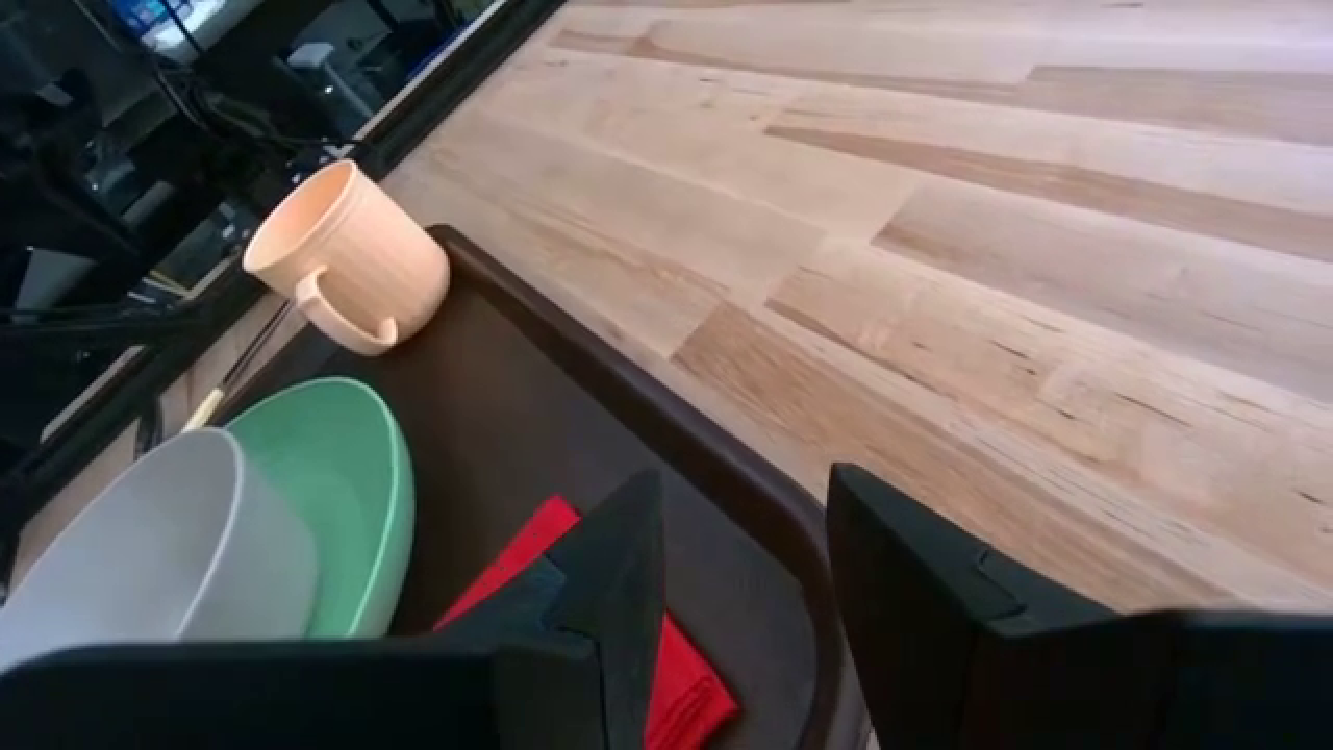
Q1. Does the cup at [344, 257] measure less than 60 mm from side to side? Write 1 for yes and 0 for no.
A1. 0

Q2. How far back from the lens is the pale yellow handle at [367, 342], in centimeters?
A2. Around 39 cm

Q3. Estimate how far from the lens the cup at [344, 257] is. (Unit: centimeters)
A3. Around 37 cm

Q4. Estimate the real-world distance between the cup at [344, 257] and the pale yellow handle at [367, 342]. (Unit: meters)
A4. Around 0.05 m

